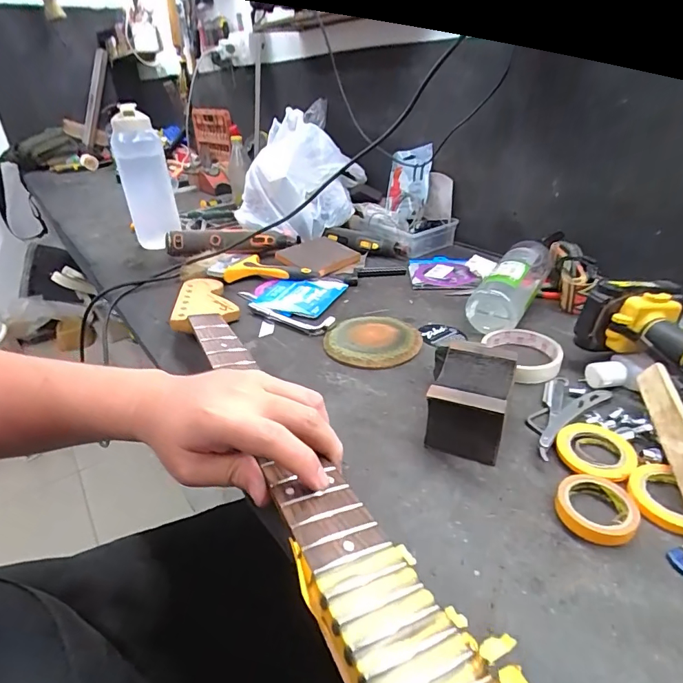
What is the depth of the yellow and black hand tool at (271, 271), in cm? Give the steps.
Edges: (223, 279), (317, 274)
Real size across the line of sight ~ 16.2 cm
Size in the image = sqrt((317 - 223)**2 + (279 - 274)**2) = 94 px
Focal length ~ 440 px
Distance from the camera = focal length * real size / size in the image = 440 * 16.2 / 94 = 75.8 cm
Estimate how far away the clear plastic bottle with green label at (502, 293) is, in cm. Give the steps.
Edges: (539, 242), (478, 332)
Real size across the line of sight ~ 14.6 cm
Size in the image = sqrt((539 - 478)**2 + (332 - 242)**2) = 109 px
Distance from the camera = focal length * real size / size in the image = 440 * 14.6 / 109 = 58.9 cm
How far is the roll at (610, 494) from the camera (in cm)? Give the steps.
Edges: (555, 511), (639, 511)
Real size across the line of sight ~ 6.2 cm
Size in the image = 639 - 555 = 84 px
Distance from the camera = focal length * real size / size in the image = 440 * 6.2 / 84 = 32.5 cm
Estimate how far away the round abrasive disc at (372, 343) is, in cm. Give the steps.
Edges: (322, 342), (422, 342)
Real size across the line of sight ~ 12.4 cm
Size in the image = 422 - 322 = 100 px
Distance from the camera = focal length * real size / size in the image = 440 * 12.4 / 100 = 54.6 cm
